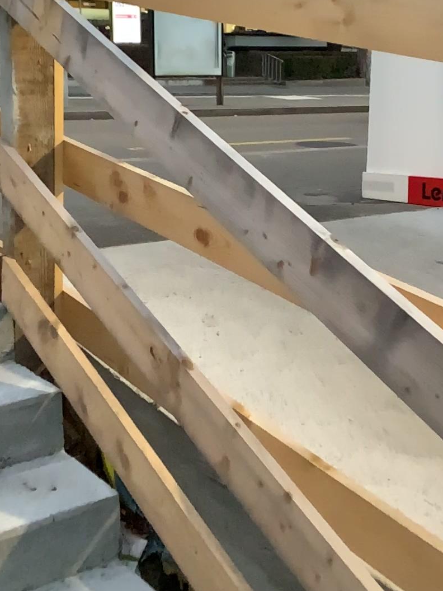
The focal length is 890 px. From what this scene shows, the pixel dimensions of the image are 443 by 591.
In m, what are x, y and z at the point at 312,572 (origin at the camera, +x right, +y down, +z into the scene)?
(0.16, 0.48, 1.59)

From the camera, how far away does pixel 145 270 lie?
3.14m

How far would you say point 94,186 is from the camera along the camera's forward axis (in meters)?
2.24

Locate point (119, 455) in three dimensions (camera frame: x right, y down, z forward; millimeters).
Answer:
(-227, 354, 2035)

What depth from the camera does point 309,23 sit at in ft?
5.23

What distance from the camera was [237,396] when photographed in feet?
7.63

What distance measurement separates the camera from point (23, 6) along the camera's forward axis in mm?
2140

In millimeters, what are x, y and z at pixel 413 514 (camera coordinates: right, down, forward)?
(400, 452, 1909)

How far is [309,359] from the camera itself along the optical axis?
263 centimetres

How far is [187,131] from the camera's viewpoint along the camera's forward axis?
5.43 feet

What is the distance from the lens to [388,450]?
220 centimetres

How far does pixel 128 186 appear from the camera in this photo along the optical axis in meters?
2.13

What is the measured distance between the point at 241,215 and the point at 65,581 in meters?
0.98

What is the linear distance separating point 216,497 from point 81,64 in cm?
108
